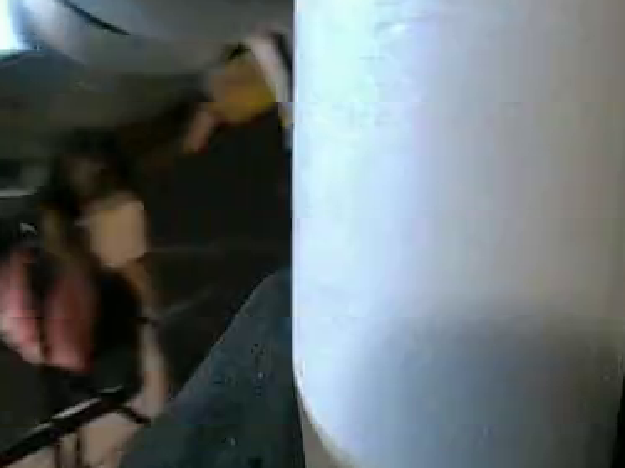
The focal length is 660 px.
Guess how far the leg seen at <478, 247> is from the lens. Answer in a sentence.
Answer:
Measured from the camera, the leg seen at <478, 247> is 0.062 meters away.
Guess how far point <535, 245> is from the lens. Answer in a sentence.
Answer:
Measured from the camera, point <535, 245> is 0.062 meters away.
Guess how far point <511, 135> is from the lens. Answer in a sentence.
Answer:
Measured from the camera, point <511, 135> is 0.060 meters away.
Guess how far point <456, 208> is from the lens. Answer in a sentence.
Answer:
Measured from the camera, point <456, 208> is 0.062 meters away.
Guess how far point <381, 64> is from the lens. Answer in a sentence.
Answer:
Measured from the camera, point <381, 64> is 0.063 meters away.
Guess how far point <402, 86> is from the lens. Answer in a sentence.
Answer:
Measured from the camera, point <402, 86> is 0.062 meters away.
